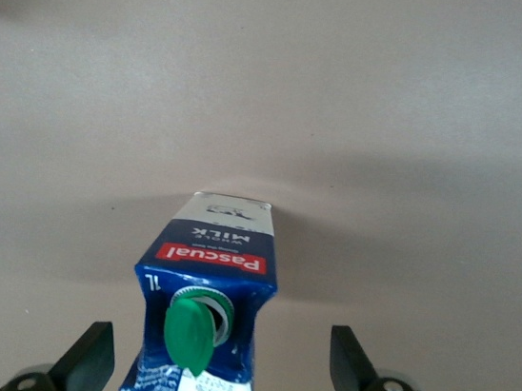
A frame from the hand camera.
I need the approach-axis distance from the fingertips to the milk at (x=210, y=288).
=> Approximately 1.0 centimeters.
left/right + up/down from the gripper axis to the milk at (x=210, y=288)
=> Left by 0.6 centimeters, up by 2.3 centimeters.
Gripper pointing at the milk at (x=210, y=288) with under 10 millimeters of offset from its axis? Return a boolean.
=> False
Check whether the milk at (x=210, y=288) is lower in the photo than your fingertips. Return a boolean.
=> False.
